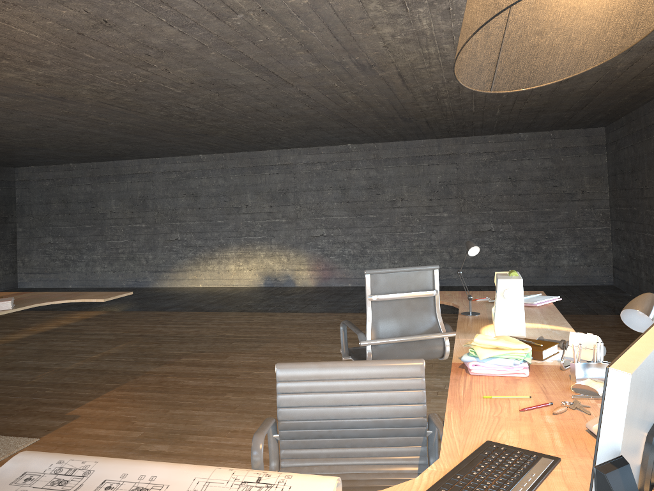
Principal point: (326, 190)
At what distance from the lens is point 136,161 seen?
453 inches

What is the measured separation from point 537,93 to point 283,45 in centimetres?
335

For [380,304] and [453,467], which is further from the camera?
[380,304]

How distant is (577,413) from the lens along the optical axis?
1626mm

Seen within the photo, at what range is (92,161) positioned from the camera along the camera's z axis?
11534mm

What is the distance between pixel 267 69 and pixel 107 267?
8466mm

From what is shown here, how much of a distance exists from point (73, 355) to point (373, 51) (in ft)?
13.7

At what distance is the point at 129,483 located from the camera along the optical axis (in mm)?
1297

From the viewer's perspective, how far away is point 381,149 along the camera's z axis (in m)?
10.2

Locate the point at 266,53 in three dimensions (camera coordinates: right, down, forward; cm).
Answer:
(-44, -101, 415)

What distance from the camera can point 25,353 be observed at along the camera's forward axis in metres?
5.76

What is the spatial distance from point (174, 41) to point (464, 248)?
723 cm

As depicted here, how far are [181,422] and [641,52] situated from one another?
4.45 meters

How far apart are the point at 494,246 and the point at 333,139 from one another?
3314 mm

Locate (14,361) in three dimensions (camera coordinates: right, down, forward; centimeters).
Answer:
(-303, 165, 546)

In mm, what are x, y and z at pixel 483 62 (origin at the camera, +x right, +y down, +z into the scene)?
(345, -282, 1241)

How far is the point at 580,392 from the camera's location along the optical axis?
1788mm

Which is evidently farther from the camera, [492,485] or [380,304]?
[380,304]

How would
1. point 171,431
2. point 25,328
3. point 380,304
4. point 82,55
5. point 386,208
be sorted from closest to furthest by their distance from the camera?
point 380,304
point 171,431
point 82,55
point 25,328
point 386,208

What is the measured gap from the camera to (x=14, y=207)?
12.2 m

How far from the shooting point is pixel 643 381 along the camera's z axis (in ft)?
2.71

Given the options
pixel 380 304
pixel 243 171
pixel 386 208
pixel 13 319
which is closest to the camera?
pixel 380 304

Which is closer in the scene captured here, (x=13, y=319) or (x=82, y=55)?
(x=82, y=55)
